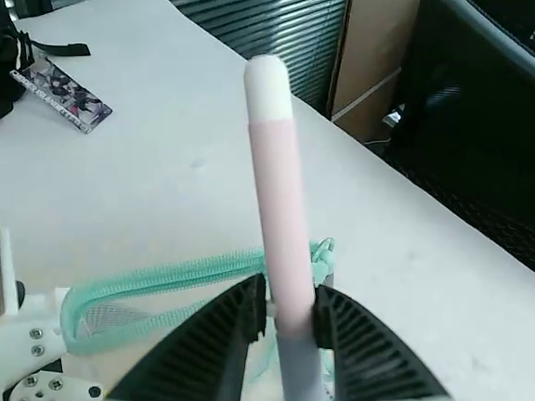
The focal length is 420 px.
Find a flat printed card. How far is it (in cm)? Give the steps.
Pixel: (65, 92)
Endpoints: (30, 67), (99, 123)
Size in the image = √((99 − 30)² + (123 − 67)²) = 89 px
Real size ≈ 10.9 cm
Distance = focal length × real size / size in the image = 420 × 10.9 / 89 = 51.4 cm
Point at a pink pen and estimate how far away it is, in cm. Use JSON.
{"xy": [274, 186], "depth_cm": 12.1}
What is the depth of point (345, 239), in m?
0.49
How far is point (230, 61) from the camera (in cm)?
65.9
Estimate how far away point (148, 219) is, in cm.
45.3
